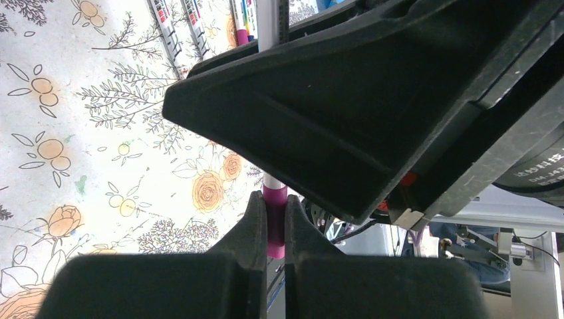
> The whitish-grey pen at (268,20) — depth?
8.6 centimetres.
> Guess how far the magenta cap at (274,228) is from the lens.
11.9 centimetres.
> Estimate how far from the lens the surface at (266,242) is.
8.4 centimetres.
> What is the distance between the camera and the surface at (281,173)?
10.0 centimetres.
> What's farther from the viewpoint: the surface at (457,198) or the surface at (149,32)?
The surface at (149,32).
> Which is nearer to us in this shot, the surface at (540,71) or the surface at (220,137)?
The surface at (540,71).
